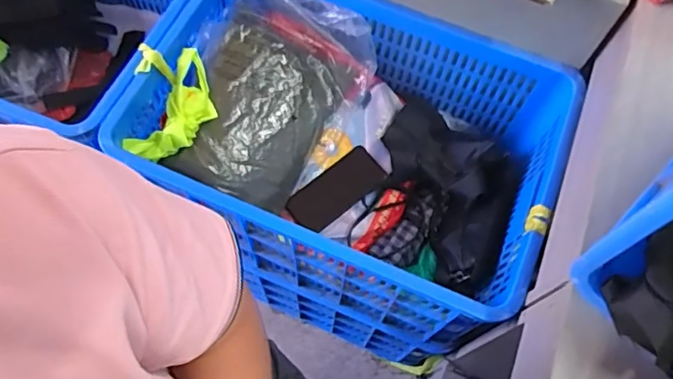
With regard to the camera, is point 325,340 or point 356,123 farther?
point 325,340

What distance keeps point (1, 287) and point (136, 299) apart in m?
0.07

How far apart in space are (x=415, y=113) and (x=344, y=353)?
0.57 metres

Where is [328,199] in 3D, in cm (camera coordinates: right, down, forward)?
(-1.3, 1.7, 91.0)

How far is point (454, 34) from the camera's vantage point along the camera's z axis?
841mm

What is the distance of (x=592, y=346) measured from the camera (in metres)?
0.52

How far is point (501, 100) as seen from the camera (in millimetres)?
913

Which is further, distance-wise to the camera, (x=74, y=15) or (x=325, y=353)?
(x=325, y=353)

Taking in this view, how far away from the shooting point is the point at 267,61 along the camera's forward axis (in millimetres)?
854

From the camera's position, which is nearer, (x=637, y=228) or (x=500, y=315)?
(x=637, y=228)

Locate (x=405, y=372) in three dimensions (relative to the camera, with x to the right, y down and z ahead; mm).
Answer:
(152, 401, 1184)

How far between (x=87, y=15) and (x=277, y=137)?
51.5 cm

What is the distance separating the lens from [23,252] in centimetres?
19.1

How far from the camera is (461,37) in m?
0.84

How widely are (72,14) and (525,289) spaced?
3.155 feet

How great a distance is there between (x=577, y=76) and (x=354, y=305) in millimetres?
505

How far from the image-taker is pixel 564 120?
81.8 cm

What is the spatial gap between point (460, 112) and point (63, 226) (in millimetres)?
853

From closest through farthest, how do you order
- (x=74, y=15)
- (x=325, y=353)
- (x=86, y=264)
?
(x=86, y=264) < (x=74, y=15) < (x=325, y=353)

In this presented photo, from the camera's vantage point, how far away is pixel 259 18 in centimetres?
87.2

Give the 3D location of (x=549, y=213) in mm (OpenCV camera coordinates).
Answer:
(277, 32, 704)

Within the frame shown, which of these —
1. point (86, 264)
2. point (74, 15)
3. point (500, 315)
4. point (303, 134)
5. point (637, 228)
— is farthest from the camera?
point (74, 15)

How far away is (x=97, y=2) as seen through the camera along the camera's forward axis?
1132mm
